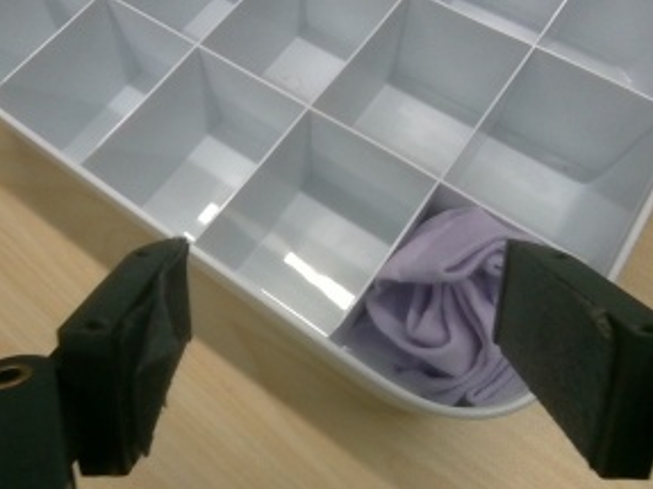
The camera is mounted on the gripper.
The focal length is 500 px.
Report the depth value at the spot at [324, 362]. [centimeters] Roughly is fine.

22

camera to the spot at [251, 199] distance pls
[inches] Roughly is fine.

8

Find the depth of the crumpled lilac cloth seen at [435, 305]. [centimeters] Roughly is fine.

17

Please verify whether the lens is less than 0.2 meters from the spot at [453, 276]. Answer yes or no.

Yes

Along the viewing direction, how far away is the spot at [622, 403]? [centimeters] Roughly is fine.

7

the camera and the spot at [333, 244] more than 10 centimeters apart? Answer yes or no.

Yes

